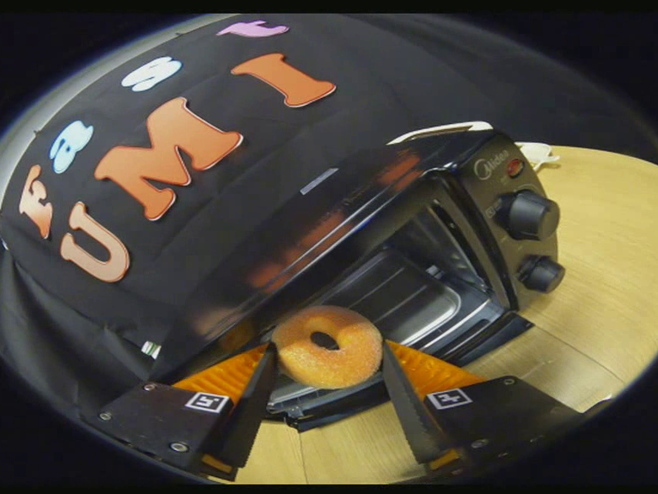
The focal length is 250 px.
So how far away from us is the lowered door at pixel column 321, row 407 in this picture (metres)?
~0.197m

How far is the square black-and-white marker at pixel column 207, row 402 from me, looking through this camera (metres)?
~0.064m

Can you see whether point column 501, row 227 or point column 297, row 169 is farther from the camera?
Point column 297, row 169

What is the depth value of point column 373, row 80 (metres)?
~0.620m

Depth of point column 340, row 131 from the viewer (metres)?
~0.677m

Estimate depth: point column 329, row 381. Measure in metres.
~0.117m

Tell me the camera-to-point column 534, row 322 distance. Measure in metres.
~0.151m

